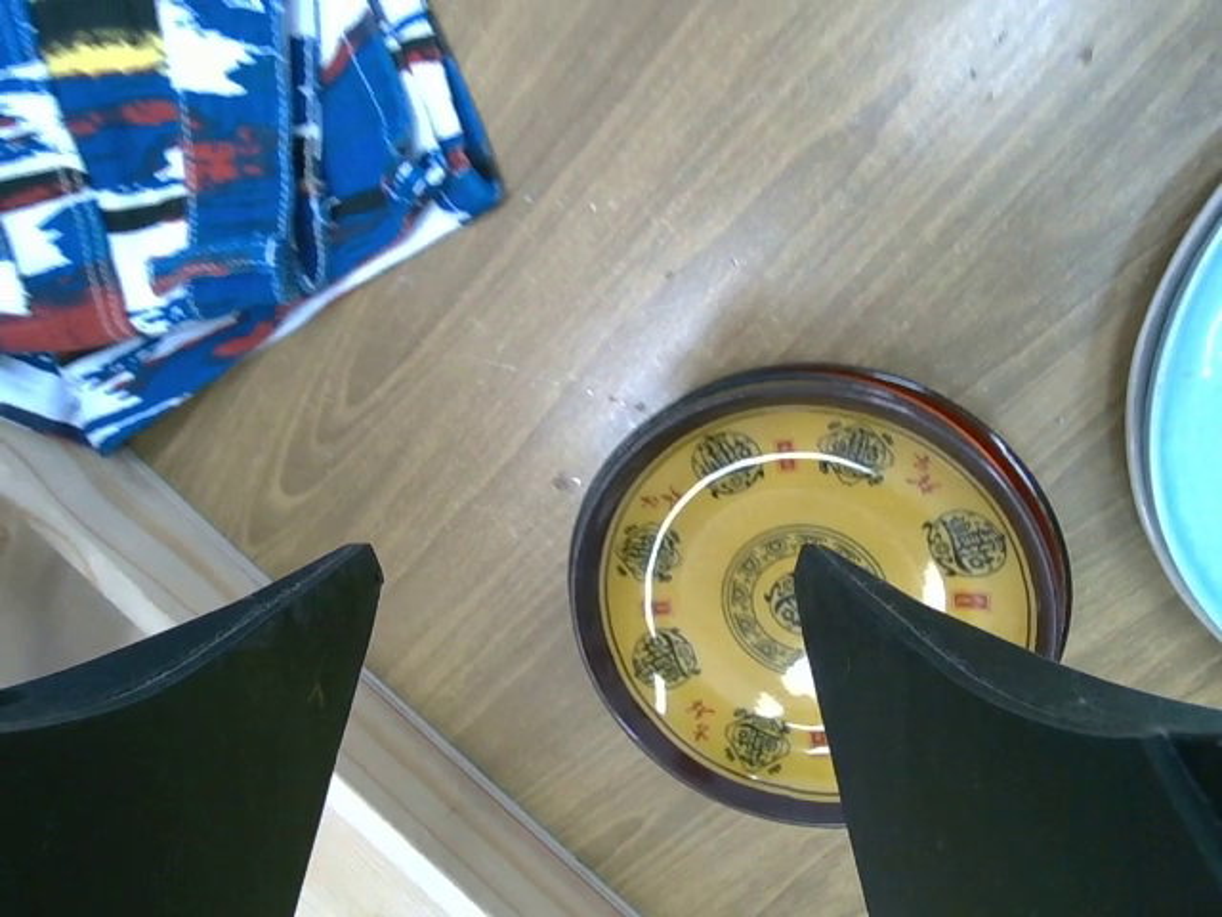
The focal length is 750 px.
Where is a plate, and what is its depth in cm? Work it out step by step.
Pixel: (860, 463)
Endpoints: (618, 717), (993, 434)
Size in pixels = sqrt((993 - 618)**2 + (717 - 434)**2) = 470 px
True size ~ 15.5 cm
Depth = focal length * true size / size in pixels = 750 * 15.5 / 470 = 24.7 cm
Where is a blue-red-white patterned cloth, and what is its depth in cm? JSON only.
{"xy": [218, 163], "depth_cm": 26.5}
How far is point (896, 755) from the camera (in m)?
0.10
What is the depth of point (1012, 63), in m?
0.21
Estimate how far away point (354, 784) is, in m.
0.30
